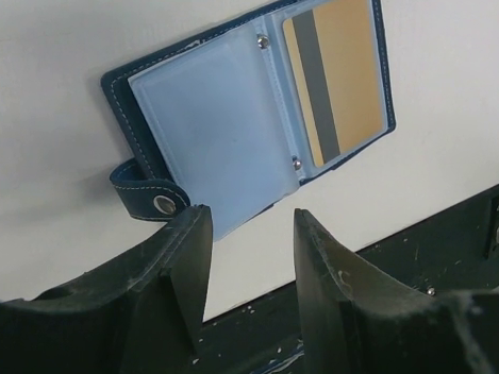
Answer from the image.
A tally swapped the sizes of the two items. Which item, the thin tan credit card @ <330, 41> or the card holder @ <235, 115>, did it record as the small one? the card holder
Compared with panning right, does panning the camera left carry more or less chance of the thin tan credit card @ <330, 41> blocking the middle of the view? less
